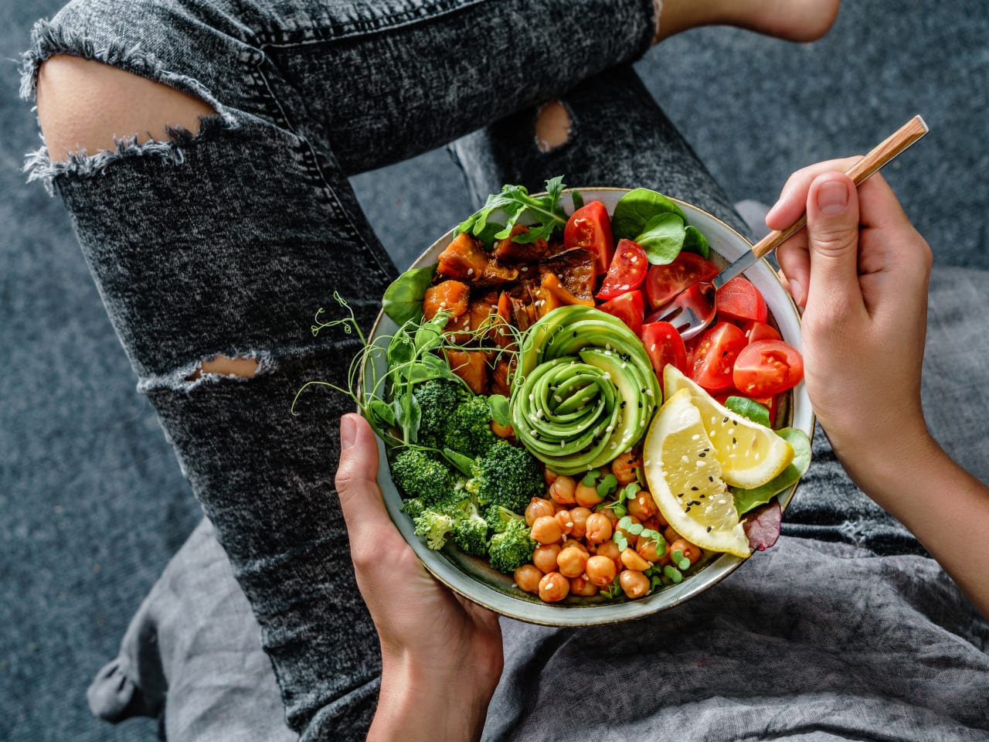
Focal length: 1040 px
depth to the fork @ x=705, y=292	50 centimetres
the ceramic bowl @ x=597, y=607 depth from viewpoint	47 centimetres
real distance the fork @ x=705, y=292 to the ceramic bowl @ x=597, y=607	16 centimetres
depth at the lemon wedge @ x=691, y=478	46 centimetres
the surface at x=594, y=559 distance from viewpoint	47 centimetres
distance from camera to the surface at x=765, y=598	53 centimetres
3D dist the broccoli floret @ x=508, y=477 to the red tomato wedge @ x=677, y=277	13 centimetres
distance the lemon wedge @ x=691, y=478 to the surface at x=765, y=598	11 centimetres
